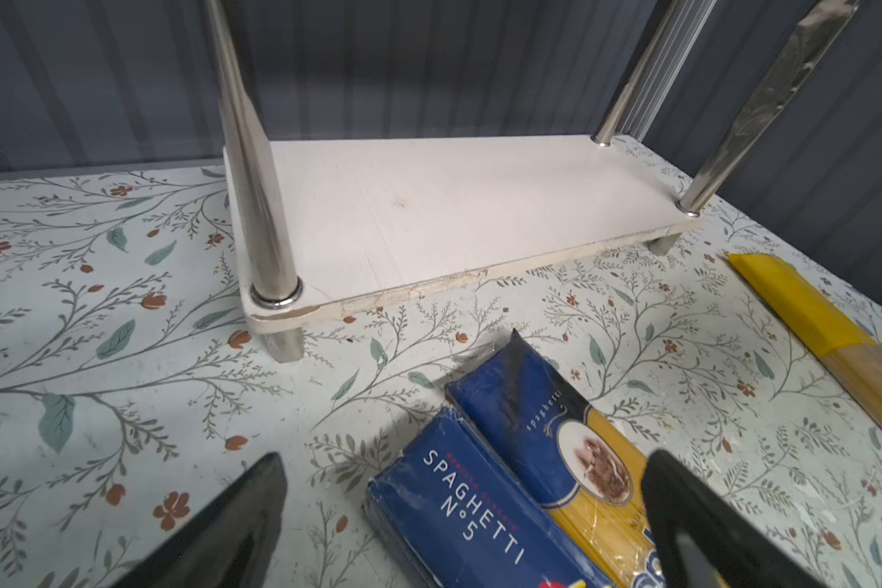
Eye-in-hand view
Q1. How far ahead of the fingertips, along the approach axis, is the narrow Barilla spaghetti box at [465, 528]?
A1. Approximately 49 mm.

